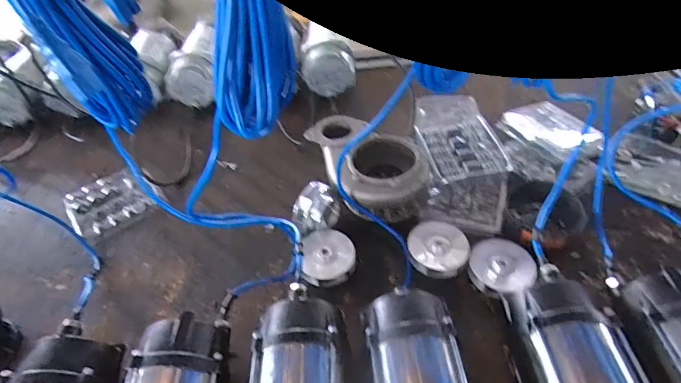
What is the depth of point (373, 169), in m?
0.754
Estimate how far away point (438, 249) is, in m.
0.654
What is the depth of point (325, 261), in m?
0.667
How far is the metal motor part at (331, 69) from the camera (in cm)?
101.7
